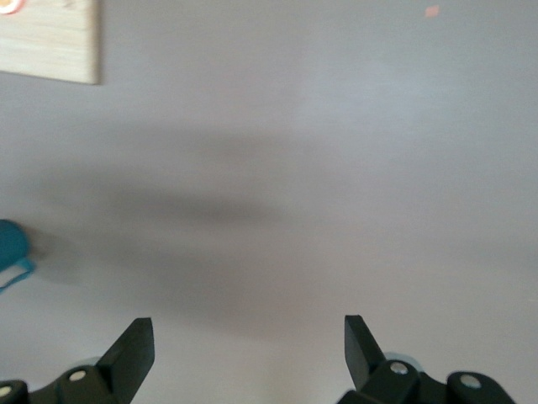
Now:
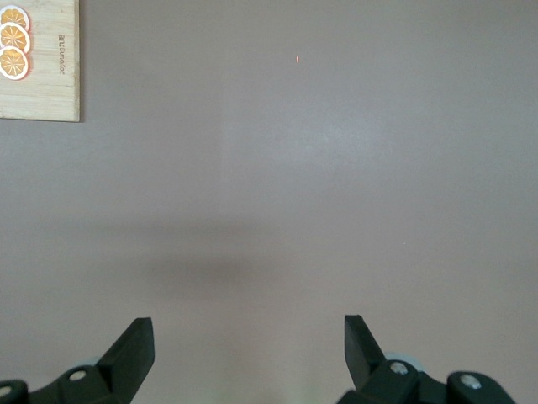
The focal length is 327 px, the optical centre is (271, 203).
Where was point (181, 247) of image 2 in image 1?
[224, 267]
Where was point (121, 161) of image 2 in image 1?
[151, 145]
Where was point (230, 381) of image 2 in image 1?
out of view
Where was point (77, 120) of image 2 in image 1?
[92, 82]
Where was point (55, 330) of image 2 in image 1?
[68, 340]
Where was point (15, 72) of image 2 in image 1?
[4, 4]
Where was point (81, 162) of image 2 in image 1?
[98, 141]
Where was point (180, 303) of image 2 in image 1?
[218, 332]
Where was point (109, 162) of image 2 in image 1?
[135, 145]
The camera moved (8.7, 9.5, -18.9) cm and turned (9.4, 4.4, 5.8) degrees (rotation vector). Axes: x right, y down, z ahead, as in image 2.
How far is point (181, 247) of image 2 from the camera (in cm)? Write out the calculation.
Match in image 1: (224, 267)
Lens distortion: small
Corrected for the turn = (224, 267) rotated by (-9.4, -4.4, -5.8) degrees = (205, 332)
Shift in y = 332 - 247 = 85 px
Pixels from centre = 332 - 203 = 129 px
Depth = (focal length · move down - pixels from centre · move ahead) / shift = (327 · 9.5 - 129 · (-18.9)) / 85 = (3106.5 - (-2438.1)) / 85 = 5544.6 / 85 = 65.2 cm
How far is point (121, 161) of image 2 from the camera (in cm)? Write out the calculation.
Match in image 1: (151, 145)
Lens distortion: small
Corrected for the turn = (151, 145) rotated by (-9.4, -4.4, -5.8) degrees = (121, 212)
Shift in y = 212 - 161 = 51 px
Pixels from centre = 212 - 203 = 9 px
Depth = (focal length · move down - pixels from centre · move ahead) / shift = (327 · 9.5 - 9 · (-18.9)) / 51 = (3106.5 - (-170.1)) / 51 = 3276.6 / 51 = 64.2 cm
